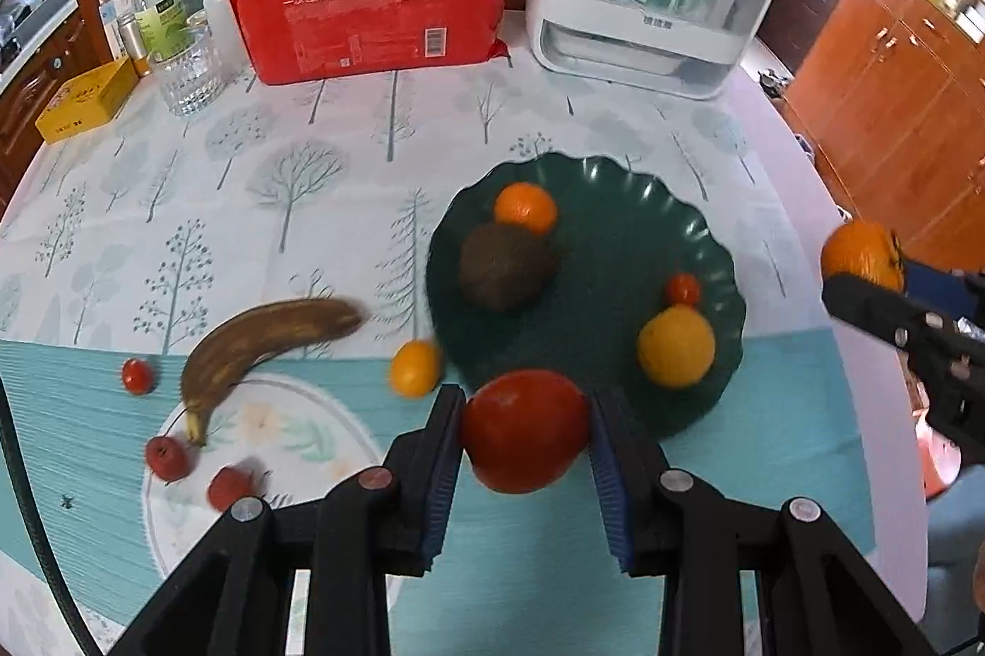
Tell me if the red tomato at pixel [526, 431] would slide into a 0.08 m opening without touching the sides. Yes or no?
yes
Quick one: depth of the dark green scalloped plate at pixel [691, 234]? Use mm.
340 mm
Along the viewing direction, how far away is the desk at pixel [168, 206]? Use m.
0.309 m
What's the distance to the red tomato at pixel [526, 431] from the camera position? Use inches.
4.0 in
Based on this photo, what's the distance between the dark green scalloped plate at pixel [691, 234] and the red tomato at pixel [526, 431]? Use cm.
29.0 cm
